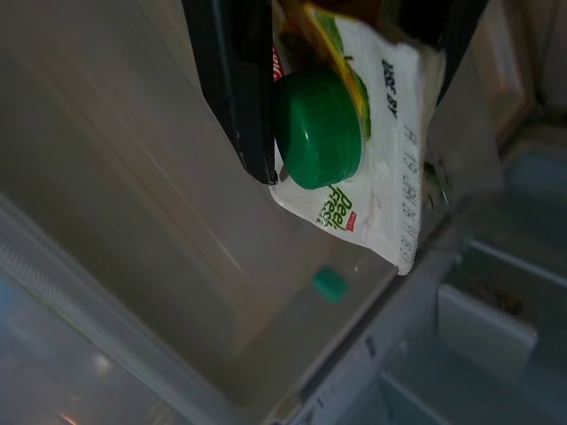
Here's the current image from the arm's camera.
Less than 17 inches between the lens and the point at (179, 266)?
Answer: yes
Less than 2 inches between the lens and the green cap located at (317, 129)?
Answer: no
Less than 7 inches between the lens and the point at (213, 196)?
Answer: no
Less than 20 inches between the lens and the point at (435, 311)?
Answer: no
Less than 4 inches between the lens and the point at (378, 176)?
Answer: yes
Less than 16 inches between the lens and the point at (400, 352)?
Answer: no
